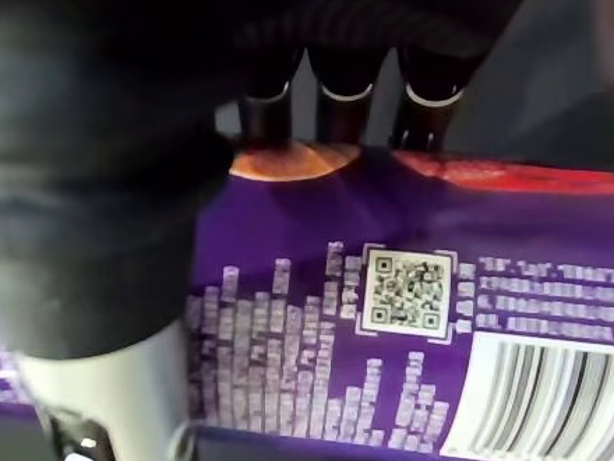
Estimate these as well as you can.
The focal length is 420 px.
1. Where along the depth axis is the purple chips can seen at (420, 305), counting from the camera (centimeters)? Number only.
7.9
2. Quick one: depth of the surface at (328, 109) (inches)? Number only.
5.0
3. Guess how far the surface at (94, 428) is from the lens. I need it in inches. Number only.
2.4
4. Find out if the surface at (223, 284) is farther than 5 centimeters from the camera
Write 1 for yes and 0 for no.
1
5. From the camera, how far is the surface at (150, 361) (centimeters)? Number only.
6.2
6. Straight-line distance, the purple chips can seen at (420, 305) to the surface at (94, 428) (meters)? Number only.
0.060
